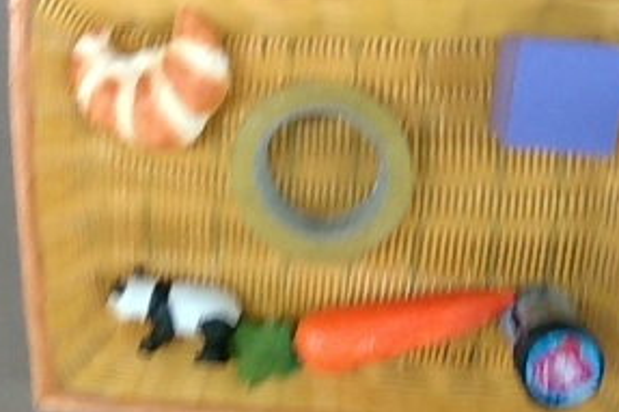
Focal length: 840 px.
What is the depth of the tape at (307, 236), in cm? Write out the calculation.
Real size ≈ 11.4 cm
Edge pixels: (231, 172), (413, 172)
Size in the image = 413 − 231 = 182 px
Depth = focal length × real size / size in the image = 840 × 11.4 / 182 = 52.6 cm
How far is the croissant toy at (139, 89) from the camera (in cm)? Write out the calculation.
Real size ≈ 9.8 cm
Edge pixels: (79, 105), (227, 66)
Size in the image = √((227 − 79)² + (105 − 66)²) = 153 px
Depth = focal length × real size / size in the image = 840 × 9.8 / 153 = 53.8 cm
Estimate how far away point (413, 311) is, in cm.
53.7
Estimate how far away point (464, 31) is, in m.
0.513
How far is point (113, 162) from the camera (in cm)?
57.1
